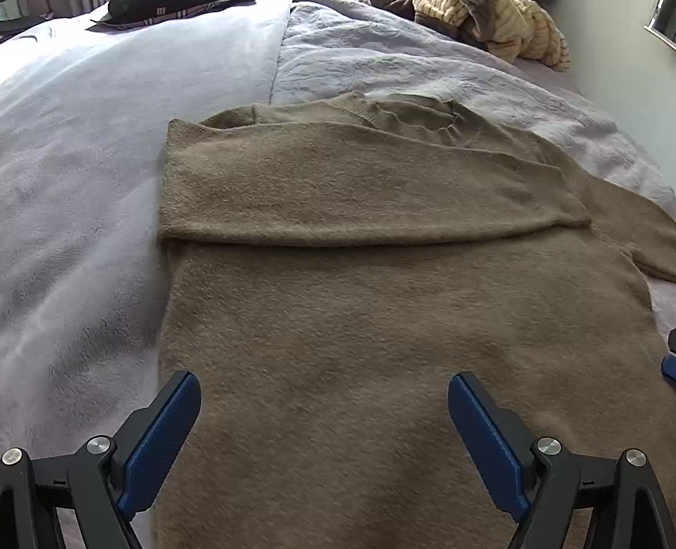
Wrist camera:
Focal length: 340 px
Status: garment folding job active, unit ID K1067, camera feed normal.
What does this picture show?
A brown garment lies partly folded on a soft pale blanket, with blue-padded gripper fingers over it.
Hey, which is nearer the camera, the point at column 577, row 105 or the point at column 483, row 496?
The point at column 483, row 496.
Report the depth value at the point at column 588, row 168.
360 millimeters.
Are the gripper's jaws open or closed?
Open
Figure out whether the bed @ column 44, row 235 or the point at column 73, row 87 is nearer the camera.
The bed @ column 44, row 235.
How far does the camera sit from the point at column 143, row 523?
109 millimeters.
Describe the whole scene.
A brown long-sleeved top is spread on a pale lavender-grey fuzzy blanket, with one sleeve folded across its upper part and the other stretched out to the right. Black gripper fingers with blue pads reach in from the bottom of the view. Other fabric items, including a cream ribbed one and a dark one, lie at the far edge near a pale wall.
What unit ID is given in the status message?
K1067
